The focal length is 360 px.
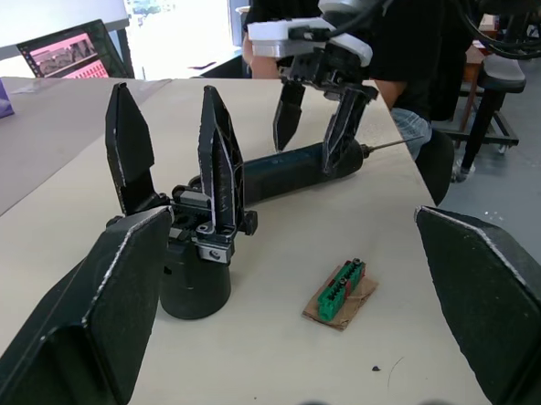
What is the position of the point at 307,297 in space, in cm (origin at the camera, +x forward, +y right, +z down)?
(23.9, 2.4, 6.3)

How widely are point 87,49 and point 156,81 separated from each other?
0.982ft

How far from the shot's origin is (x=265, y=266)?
26.4 centimetres

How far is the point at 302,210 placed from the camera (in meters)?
0.321

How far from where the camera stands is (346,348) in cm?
20.6

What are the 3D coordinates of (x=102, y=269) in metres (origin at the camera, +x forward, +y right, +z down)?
(0.066, -0.031, 0.012)

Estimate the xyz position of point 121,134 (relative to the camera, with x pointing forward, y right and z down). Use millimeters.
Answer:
(185, -77, -35)

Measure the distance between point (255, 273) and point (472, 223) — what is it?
19.4 centimetres

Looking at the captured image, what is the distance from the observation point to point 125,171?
0.191m

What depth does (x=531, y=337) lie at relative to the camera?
6.1cm

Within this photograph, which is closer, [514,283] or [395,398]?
[514,283]

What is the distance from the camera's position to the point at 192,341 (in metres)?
0.214

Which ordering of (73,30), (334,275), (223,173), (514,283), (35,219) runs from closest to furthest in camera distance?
(514,283)
(223,173)
(334,275)
(35,219)
(73,30)

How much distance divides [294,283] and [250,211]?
6.8 cm

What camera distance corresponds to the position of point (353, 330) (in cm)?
21.7

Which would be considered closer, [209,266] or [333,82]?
[209,266]

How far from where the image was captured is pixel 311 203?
0.328 m

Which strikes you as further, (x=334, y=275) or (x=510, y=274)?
(x=334, y=275)

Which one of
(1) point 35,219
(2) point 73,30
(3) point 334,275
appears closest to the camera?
(3) point 334,275

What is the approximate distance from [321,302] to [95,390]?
0.563 feet

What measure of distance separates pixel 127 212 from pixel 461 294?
17.7 centimetres

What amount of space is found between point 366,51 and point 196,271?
8.87 inches

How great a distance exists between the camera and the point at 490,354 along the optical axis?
0.071 meters
